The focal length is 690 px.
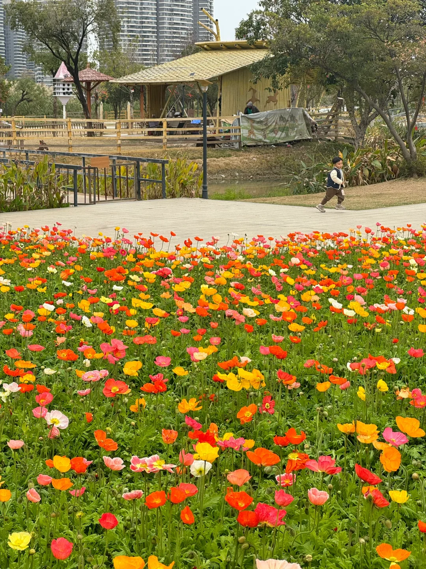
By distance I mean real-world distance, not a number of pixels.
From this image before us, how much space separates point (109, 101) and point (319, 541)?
68098mm

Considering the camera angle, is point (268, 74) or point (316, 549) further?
point (268, 74)

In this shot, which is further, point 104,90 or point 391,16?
point 104,90

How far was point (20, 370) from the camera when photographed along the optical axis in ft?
8.77

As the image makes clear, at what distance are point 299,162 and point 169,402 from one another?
30.3m

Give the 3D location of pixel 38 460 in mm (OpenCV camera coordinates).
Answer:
(-668, 673, 2643)

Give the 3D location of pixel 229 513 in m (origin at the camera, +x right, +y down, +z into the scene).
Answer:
(0.06, 0.78, 2.35)

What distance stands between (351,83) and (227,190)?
10914 mm

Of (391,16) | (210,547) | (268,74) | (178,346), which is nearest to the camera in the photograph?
(210,547)

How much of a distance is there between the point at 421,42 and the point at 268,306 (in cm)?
2210

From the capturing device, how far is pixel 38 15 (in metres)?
45.4

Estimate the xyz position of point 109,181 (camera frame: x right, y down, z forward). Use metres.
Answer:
(-2.70, -2.68, 18.05)

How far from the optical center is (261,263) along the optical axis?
6.65 meters

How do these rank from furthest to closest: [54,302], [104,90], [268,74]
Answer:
[104,90]
[268,74]
[54,302]

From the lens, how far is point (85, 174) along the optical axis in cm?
1606

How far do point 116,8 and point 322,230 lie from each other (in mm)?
43280

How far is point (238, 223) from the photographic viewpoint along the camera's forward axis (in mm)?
11242

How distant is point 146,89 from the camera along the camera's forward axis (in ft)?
125

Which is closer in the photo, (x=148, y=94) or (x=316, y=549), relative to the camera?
(x=316, y=549)

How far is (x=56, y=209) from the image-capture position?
13383 mm

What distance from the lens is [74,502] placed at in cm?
216

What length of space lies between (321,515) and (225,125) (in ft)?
118

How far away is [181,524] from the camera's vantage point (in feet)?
6.82
